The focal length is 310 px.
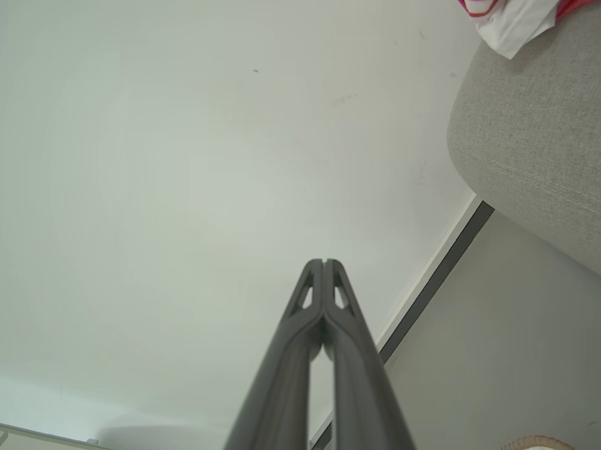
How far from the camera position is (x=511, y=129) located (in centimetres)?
23.7

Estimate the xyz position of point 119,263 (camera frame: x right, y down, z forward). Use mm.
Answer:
(-386, 83, 679)

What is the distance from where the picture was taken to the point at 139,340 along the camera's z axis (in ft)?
2.528

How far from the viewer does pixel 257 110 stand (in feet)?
1.813

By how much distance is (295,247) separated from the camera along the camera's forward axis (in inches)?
26.38

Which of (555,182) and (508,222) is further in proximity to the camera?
(508,222)

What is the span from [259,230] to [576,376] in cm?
57.6

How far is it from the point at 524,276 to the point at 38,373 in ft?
3.789

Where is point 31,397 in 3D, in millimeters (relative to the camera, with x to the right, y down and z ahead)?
(-733, 472, 850)

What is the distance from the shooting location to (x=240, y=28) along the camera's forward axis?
0.498m

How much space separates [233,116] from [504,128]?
443 millimetres

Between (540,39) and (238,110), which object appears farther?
(238,110)

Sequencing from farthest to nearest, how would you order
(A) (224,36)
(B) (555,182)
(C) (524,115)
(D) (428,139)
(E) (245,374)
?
1. (E) (245,374)
2. (D) (428,139)
3. (A) (224,36)
4. (C) (524,115)
5. (B) (555,182)

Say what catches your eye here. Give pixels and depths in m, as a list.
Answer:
- clothing [514,22]: 0.201 m

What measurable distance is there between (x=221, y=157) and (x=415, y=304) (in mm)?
562

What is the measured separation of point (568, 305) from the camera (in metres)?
0.415

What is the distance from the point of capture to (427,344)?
695mm

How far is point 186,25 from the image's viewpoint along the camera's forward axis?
0.496 m
